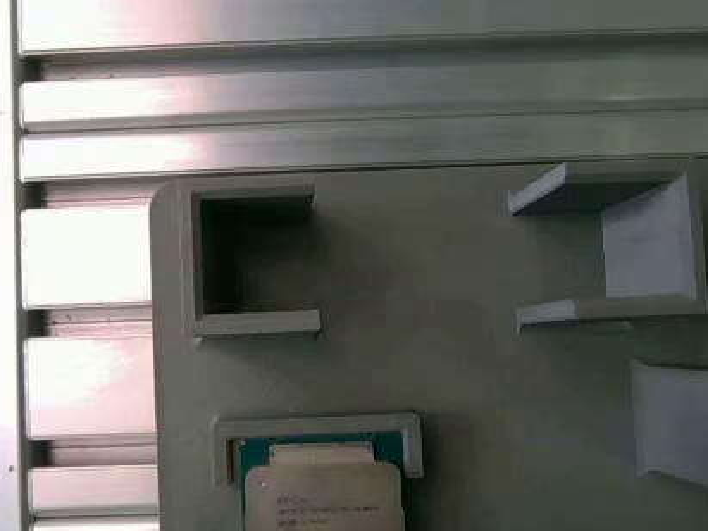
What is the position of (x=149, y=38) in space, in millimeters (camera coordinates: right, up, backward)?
(-64, 71, -212)

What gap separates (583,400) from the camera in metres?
0.21

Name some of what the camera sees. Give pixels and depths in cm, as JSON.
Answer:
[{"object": "cpu", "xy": [326, 528], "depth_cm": 18.1}]

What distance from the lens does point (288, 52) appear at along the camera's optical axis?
21.8 cm

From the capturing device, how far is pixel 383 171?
211mm

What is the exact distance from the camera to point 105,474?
197 mm

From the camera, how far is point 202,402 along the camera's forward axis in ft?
0.64

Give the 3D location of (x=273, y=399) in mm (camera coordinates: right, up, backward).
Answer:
(-24, -39, -198)

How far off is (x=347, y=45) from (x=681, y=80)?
4.14 inches

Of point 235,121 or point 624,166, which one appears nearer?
point 624,166

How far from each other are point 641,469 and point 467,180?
100 mm

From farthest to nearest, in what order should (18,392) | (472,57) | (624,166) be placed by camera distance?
(472,57) > (18,392) > (624,166)

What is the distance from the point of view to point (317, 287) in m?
0.20

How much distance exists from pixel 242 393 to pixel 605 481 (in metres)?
0.11

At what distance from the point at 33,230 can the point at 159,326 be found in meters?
0.05

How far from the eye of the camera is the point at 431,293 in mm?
207

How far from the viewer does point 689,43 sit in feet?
0.76

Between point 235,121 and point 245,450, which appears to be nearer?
point 245,450
